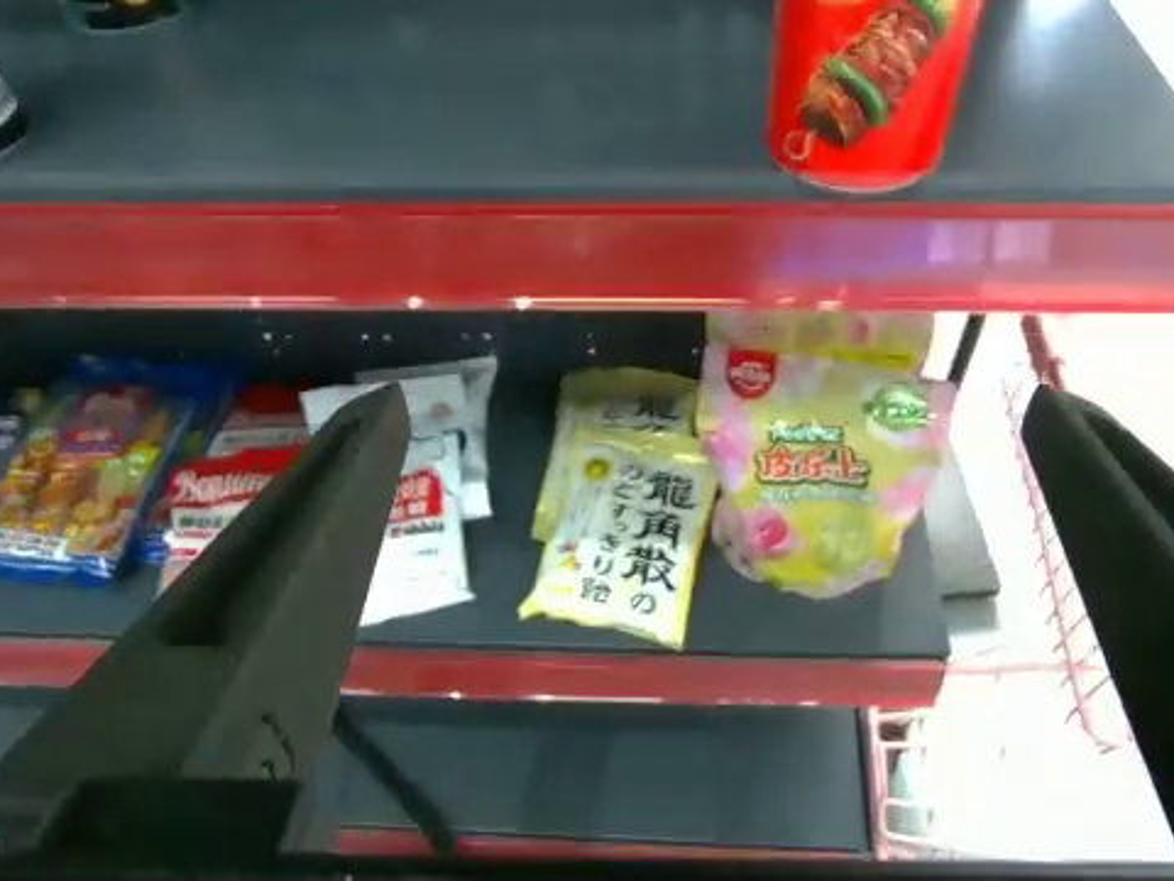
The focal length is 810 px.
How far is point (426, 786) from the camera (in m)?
0.95
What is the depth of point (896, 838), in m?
0.90
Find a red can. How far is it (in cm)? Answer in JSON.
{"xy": [867, 52], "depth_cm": 25.1}
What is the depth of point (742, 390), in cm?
56.7
